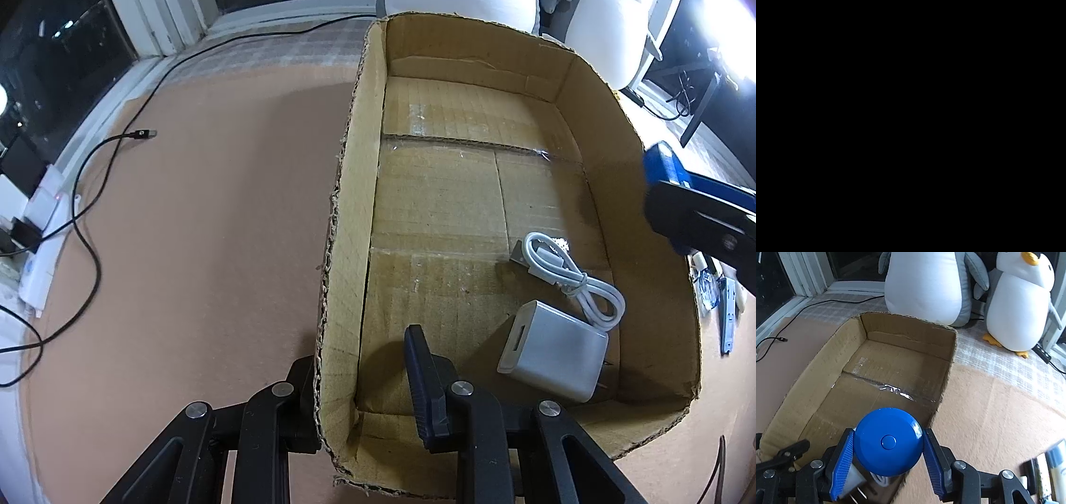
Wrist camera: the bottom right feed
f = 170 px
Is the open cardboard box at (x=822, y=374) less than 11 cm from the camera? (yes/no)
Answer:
No.
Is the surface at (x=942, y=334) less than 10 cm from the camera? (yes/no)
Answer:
No.
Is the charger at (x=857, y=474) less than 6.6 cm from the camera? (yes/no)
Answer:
No.
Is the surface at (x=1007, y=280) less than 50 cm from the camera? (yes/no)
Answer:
Yes.
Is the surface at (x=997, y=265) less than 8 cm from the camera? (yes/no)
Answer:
No.
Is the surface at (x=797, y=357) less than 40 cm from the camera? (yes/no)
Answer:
Yes.
